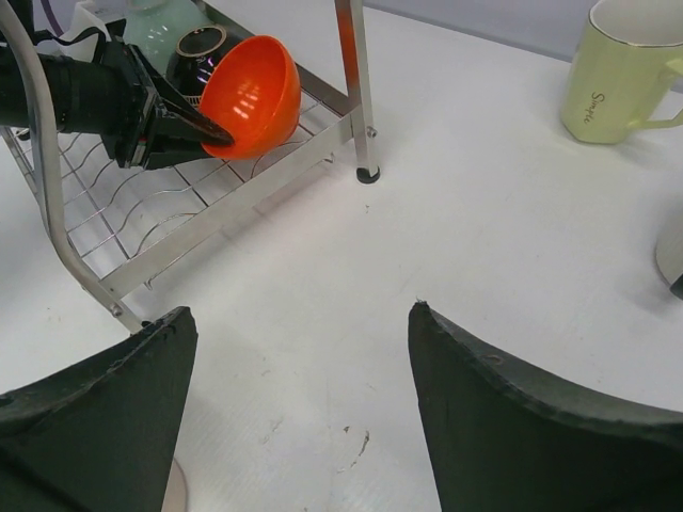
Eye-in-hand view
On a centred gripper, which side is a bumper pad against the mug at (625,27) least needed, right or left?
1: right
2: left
2
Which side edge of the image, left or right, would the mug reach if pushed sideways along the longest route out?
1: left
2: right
1
